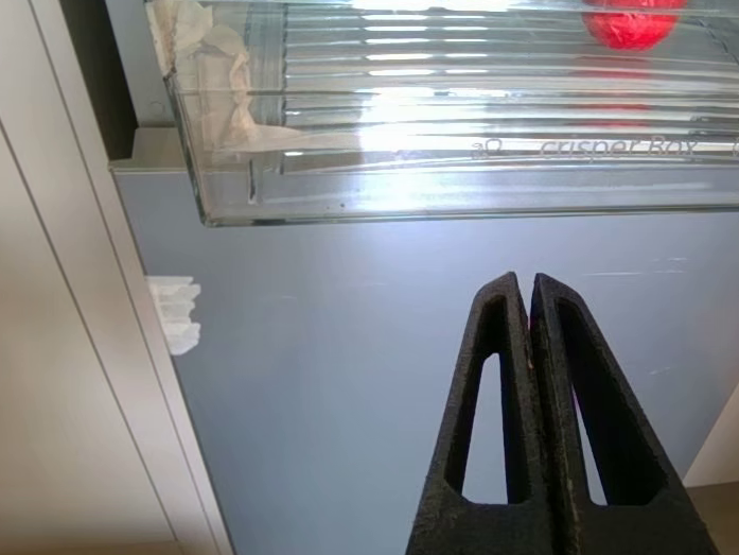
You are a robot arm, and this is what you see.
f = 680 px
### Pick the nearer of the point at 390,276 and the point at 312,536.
the point at 390,276

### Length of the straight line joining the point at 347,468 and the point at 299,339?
roughly 8.7in

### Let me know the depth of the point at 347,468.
roughly 31.1in

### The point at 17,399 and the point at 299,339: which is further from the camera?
the point at 17,399

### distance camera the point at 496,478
roughly 30.4in

